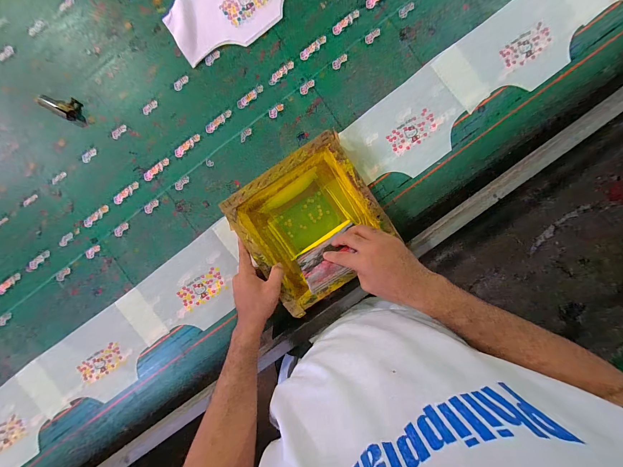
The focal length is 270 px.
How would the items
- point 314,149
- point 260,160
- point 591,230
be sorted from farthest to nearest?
point 591,230 > point 260,160 > point 314,149

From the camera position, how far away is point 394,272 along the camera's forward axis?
14.49 inches

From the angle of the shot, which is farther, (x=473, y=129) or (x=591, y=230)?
(x=591, y=230)

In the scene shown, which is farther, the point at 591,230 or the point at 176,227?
the point at 591,230

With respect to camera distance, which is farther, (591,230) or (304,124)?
(591,230)

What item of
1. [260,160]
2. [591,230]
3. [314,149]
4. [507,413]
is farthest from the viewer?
[591,230]

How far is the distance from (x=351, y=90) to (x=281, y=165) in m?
0.21

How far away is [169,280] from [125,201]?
179 millimetres

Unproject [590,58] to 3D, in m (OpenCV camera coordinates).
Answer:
(0.506, -0.318, 0.481)

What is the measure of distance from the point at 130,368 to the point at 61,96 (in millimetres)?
558

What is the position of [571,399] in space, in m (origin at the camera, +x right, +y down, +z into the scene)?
(0.217, 0.139, 0.222)

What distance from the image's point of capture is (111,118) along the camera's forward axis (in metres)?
0.52

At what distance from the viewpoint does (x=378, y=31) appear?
504 millimetres

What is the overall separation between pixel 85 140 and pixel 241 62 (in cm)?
34.5

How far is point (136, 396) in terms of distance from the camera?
54.8cm

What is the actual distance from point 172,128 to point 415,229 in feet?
1.69

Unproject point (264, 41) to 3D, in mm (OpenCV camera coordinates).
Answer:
(-90, -369, 511)

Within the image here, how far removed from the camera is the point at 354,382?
0.29 metres

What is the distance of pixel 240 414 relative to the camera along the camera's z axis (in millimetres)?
379

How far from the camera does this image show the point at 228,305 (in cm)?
52.6

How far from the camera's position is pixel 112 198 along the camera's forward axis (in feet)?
1.73

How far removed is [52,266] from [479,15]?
962mm

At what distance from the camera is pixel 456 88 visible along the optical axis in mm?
506
